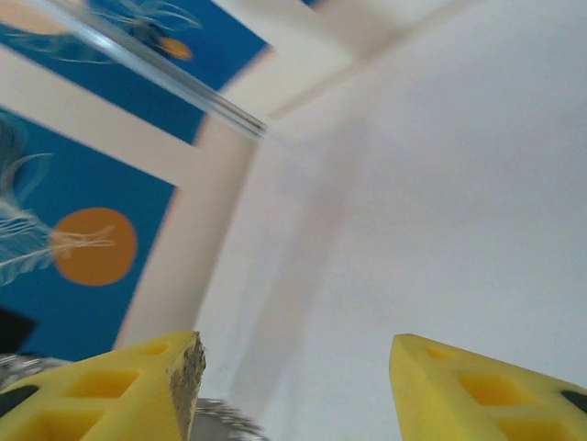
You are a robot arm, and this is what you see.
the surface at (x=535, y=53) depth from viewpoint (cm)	36
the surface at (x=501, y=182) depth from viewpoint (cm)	34
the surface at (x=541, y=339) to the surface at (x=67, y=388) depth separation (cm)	20
